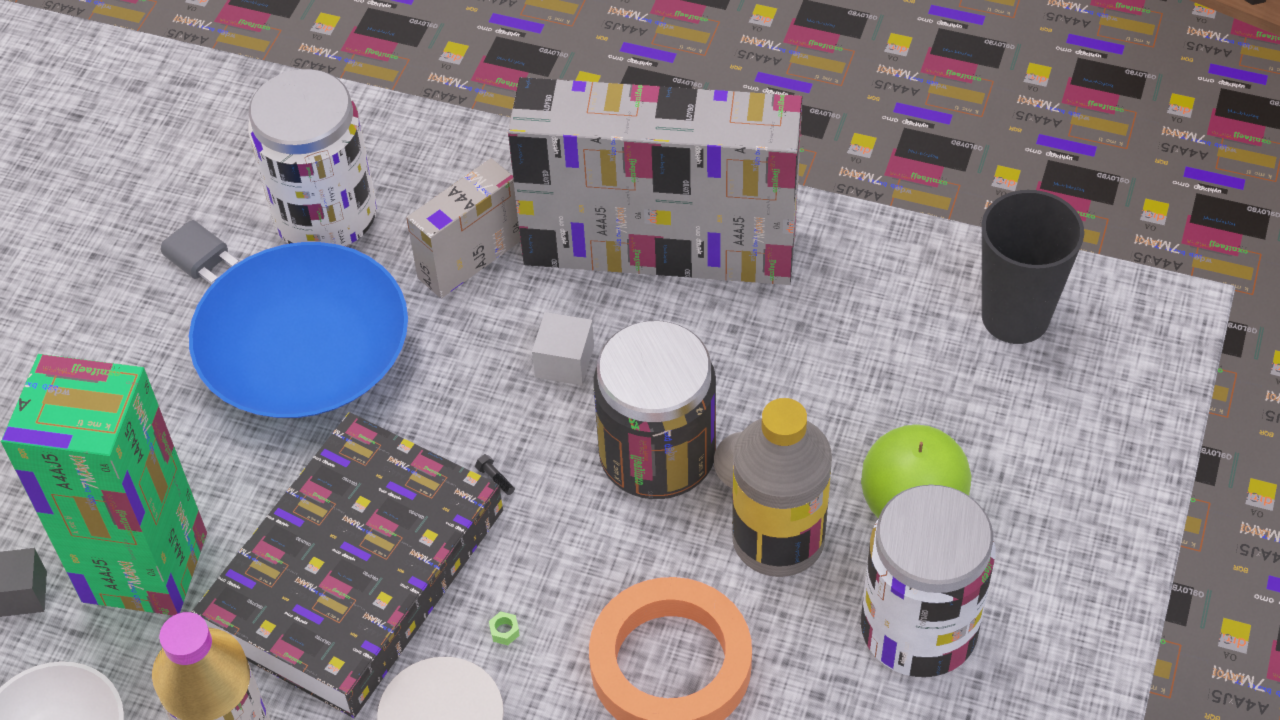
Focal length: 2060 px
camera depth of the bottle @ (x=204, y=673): 1.3 metres
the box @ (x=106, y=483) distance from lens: 1.3 metres
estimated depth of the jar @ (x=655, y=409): 1.4 metres
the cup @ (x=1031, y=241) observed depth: 1.6 metres
